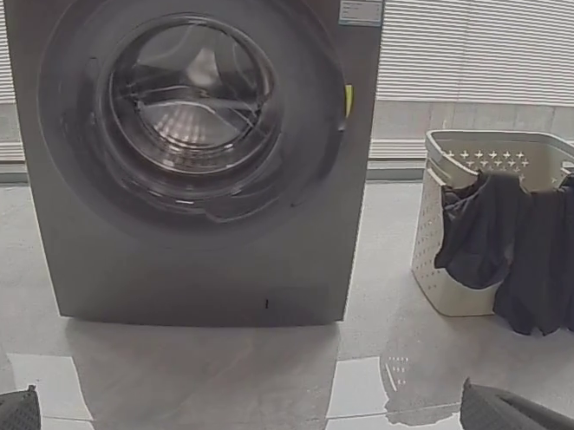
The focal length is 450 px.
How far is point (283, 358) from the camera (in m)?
0.816
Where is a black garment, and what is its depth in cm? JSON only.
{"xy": [510, 237], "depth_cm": 74.4}
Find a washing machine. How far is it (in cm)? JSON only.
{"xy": [192, 10], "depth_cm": 62.5}
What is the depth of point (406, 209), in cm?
136.0
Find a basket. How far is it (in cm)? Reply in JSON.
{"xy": [480, 149], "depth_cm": 98.8}
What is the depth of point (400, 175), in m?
1.545
